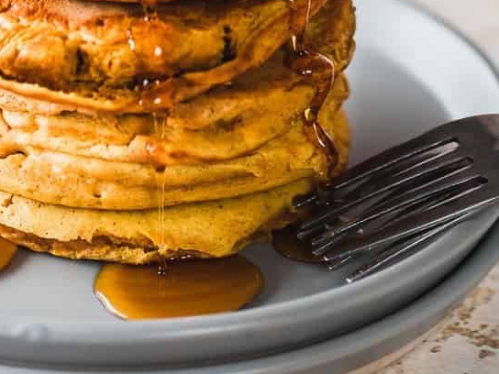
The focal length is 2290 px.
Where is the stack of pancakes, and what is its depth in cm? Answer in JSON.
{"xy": [102, 54], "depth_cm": 55.5}
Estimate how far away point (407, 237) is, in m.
0.57
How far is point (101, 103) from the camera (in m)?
0.56
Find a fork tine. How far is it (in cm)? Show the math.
Pixel: (396, 202)
Edges: (311, 240), (480, 174)
Size in the image = sqrt((480 - 311)^2 + (240 - 174)^2) = 181 px
Actual size: about 4.6 cm
Depth = focal length * actual size / size in the image = 2290 * 4.6 / 181 = 58.2 cm
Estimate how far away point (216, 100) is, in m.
0.57
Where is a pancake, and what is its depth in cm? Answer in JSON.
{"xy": [86, 222], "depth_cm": 57.6}
